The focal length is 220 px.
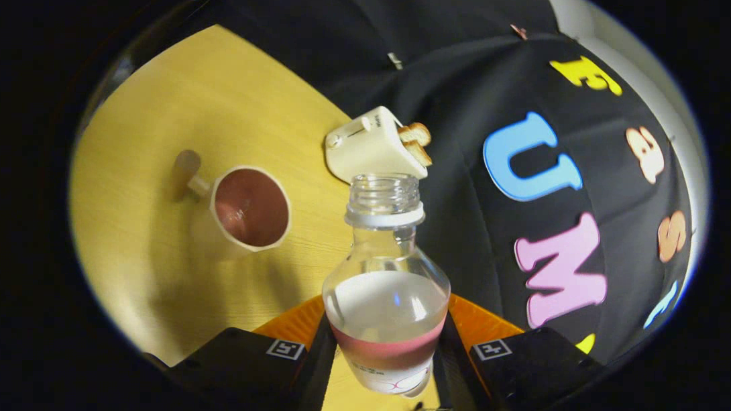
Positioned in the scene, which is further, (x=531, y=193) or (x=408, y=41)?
(x=408, y=41)

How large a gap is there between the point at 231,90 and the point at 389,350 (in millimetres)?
478

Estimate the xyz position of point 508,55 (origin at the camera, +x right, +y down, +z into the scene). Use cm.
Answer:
(61.3, -79.2, 59.7)

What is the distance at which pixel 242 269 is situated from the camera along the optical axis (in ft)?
0.731

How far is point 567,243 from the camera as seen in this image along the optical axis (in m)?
0.421

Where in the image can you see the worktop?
(159, 120)

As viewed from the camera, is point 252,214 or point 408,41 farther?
point 408,41

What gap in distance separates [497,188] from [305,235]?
564 mm

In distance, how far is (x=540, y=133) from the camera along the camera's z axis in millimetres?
518

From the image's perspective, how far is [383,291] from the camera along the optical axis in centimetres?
8.6

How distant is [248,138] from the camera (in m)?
0.312

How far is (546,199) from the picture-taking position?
1.588 feet

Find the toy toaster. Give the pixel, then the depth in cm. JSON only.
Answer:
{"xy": [372, 150], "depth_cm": 39.5}

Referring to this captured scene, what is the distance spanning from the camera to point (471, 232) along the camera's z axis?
0.597 metres

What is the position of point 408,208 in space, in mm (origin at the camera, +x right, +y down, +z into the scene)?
(17, 2, 87)

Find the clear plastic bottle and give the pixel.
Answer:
(387,287)

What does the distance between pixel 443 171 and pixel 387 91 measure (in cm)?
54.1

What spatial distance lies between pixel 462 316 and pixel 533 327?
25.21 inches

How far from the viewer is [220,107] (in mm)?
274

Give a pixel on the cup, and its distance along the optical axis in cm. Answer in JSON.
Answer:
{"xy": [251, 208], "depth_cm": 22.2}

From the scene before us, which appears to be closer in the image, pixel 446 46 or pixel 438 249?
pixel 438 249
